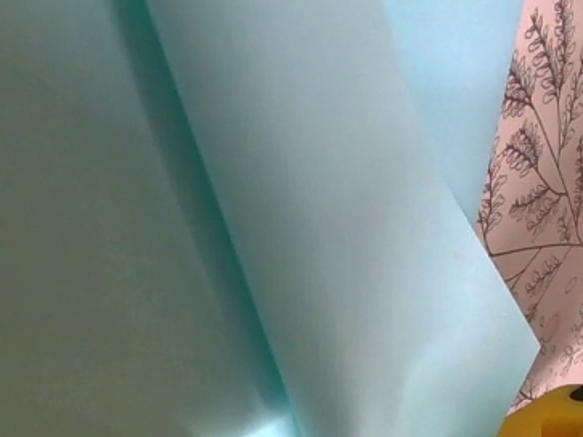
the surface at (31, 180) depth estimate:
6.1 cm
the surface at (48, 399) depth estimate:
6.8 cm
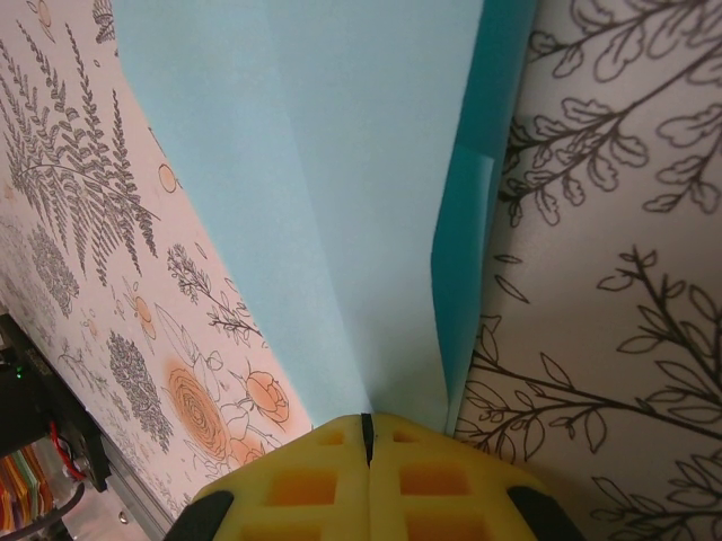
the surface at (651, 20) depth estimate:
4.3 cm
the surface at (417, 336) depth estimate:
7.5 cm
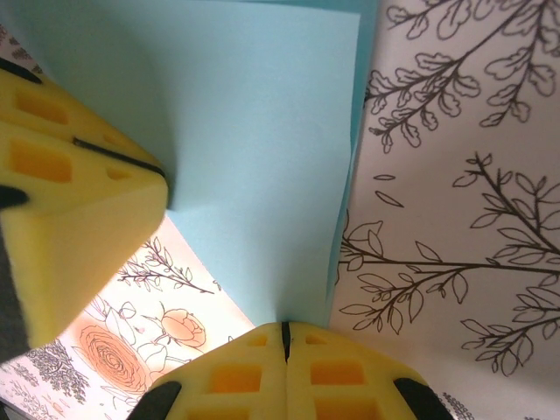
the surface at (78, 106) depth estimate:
8.2 cm
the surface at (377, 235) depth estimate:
7.0 cm
